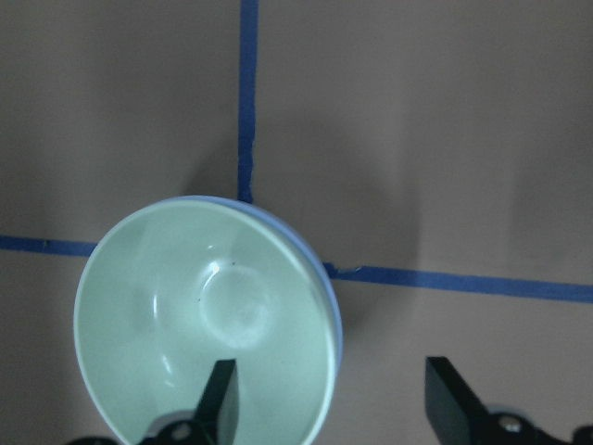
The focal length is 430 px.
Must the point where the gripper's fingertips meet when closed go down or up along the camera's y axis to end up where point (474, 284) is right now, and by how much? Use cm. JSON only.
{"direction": "up", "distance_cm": 2.4}

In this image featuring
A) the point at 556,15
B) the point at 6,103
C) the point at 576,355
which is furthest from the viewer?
the point at 6,103

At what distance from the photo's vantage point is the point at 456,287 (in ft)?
0.781

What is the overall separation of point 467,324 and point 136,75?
0.236 m

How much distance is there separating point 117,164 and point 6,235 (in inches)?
3.97

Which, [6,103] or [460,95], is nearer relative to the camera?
[460,95]

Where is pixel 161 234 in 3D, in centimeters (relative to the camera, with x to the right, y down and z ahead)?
(-7.2, 0.6, 22.6)

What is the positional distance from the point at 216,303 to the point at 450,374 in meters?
0.157

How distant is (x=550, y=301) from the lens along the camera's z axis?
0.754 feet

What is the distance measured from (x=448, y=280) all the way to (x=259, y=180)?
120 millimetres

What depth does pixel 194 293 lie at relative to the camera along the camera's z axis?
0.853 feet

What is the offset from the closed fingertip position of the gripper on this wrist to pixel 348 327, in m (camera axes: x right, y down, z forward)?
(0.018, 0.005, 0.095)

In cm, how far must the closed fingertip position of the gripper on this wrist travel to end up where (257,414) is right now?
10.0

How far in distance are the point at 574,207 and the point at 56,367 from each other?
0.342 metres

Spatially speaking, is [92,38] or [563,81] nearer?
[563,81]

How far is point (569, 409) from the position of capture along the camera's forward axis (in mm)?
240

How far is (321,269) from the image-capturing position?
24.0cm

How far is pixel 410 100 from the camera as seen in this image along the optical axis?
0.223 meters

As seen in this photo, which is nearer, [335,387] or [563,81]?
[563,81]

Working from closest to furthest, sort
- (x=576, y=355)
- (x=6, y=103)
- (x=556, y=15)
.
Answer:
(x=556, y=15) < (x=576, y=355) < (x=6, y=103)

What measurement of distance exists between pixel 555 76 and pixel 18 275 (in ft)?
1.136

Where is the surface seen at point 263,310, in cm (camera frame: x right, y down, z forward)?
(-2.0, 5.1, 25.0)

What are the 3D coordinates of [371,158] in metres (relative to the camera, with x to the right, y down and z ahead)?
(0.039, -0.034, 0.233)

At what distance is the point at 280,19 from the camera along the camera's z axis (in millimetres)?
227

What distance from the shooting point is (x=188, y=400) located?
9.82 inches

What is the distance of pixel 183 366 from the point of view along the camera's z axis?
0.259 meters

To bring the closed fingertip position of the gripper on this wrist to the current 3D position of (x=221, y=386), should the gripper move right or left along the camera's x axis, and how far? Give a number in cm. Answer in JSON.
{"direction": "left", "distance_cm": 3.5}
